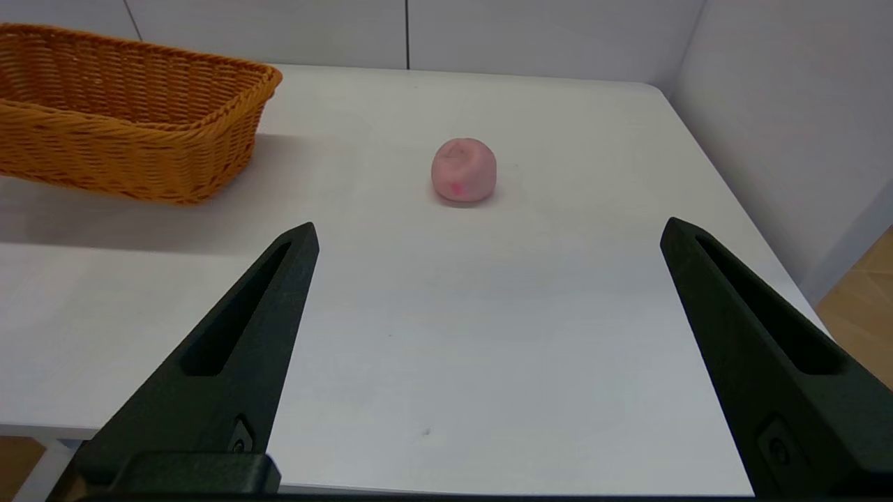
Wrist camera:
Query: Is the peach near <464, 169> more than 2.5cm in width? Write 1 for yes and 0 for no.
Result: 1
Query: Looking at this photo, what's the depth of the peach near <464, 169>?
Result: roughly 15.9in
